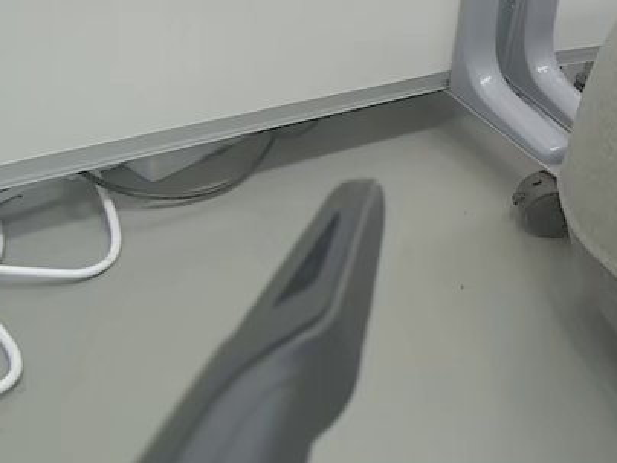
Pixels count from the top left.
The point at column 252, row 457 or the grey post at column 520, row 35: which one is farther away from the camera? grey post at column 520, row 35
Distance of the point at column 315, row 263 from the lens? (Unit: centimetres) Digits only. 9.6
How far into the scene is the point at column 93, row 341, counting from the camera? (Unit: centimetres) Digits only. 59.2
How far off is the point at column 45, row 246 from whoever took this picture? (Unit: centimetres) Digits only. 65.9
